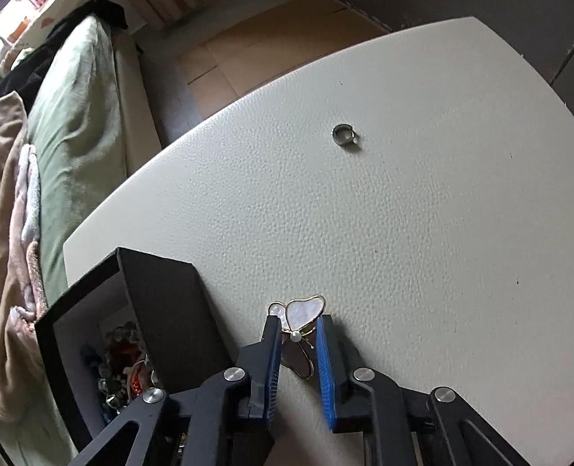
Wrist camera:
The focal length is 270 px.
What's the z-distance of the open black jewelry box @ (165, 313) from the camera? A rough figure will do. Tell me briefly.
Maybe 4 inches.
Tell me if the white table @ (425, 235) is farther away than the spot at pixel (168, 386).
yep
Check whether the camera can see a butterfly brooch.
yep
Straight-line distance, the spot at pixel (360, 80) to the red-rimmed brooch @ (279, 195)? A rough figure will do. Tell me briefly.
I can't find the red-rimmed brooch in this picture.
